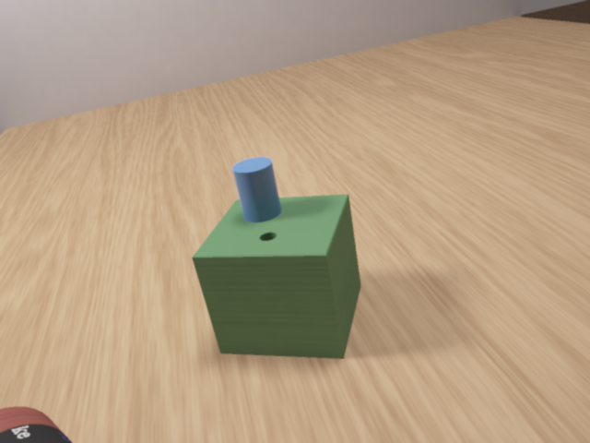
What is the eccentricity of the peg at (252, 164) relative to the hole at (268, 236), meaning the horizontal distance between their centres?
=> 27 mm
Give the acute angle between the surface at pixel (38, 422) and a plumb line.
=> 42 degrees
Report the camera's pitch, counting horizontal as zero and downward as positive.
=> 26 degrees
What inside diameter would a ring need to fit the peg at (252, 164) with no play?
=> 20 mm
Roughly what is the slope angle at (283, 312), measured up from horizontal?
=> 90 degrees
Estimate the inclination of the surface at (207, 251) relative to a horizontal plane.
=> 1 degree
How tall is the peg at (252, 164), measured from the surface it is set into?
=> 28 mm
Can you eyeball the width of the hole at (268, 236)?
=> 8 mm
